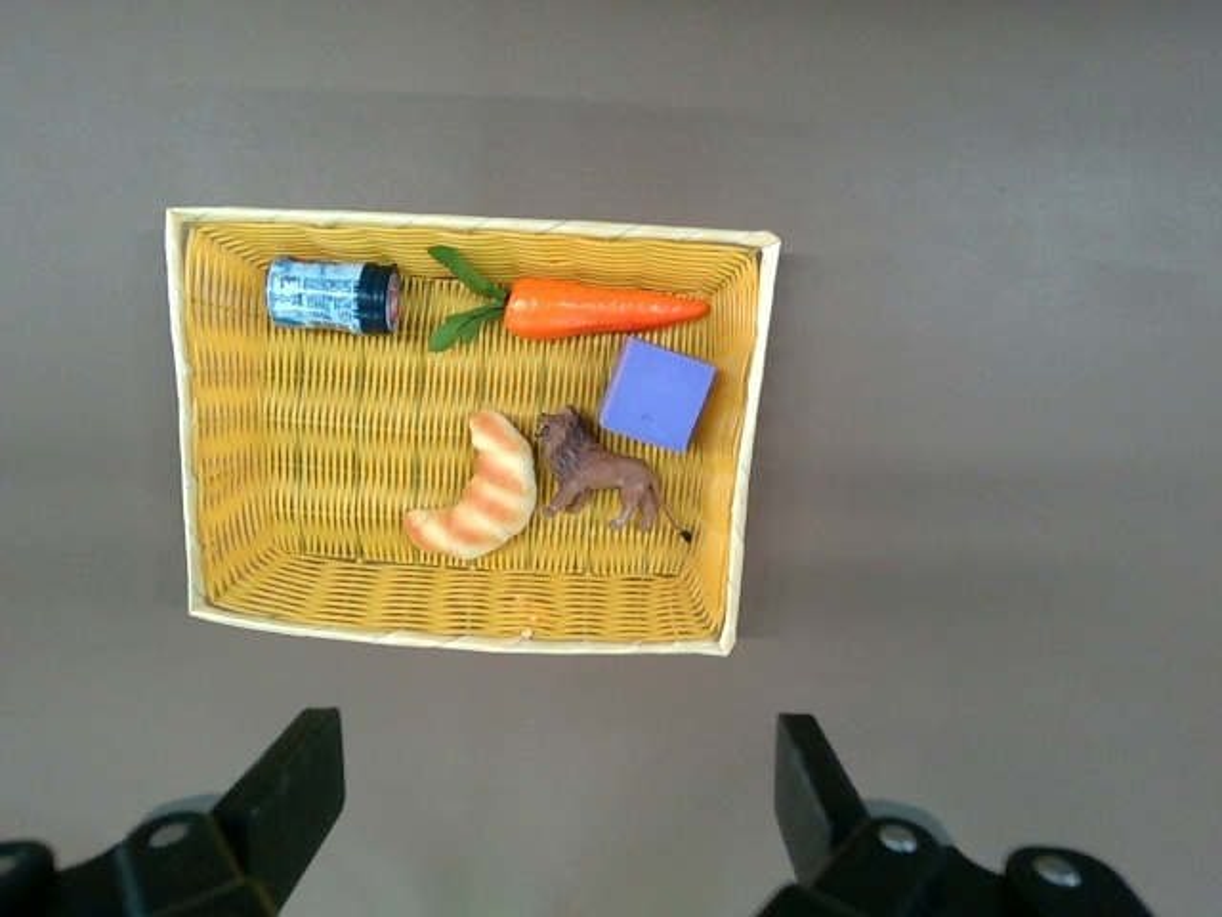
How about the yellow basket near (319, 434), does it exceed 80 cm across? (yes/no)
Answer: no
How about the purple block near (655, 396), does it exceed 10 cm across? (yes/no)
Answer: no
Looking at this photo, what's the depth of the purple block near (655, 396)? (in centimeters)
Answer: 49.0 cm
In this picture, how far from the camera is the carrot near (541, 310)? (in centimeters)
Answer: 50.5 cm
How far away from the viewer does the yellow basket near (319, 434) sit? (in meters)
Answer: 0.554 m
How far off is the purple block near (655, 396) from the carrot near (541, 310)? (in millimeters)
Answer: 99 mm
